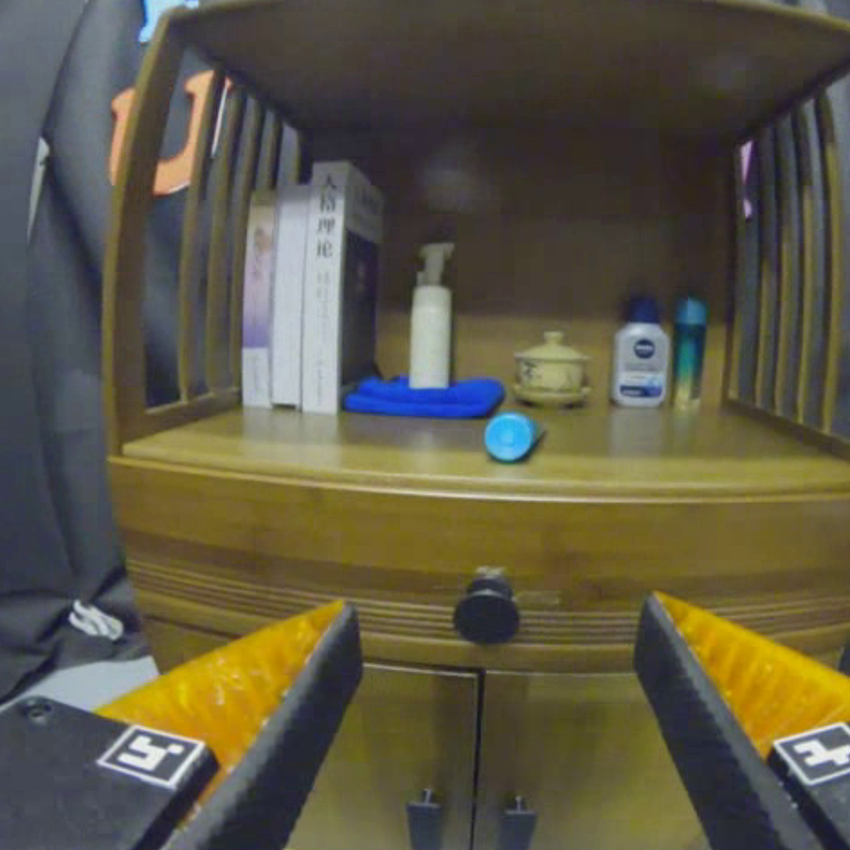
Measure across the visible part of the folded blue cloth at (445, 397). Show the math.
Physical size ≈ 16.0 cm
Edges: (344, 397), (503, 397)
Size in the image = 503 - 344 = 159 px
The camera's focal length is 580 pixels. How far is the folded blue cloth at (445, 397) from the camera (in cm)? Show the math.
Depth = focal length · physical size / size in the image = 580 · 16.0 / 159 = 58.4 cm
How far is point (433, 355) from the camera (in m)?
0.661
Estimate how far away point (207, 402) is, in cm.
49.0
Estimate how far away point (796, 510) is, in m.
0.331
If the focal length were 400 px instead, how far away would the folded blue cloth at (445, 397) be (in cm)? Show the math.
Depth = focal length · physical size / size in the image = 400 · 16.0 / 159 = 40.3 cm
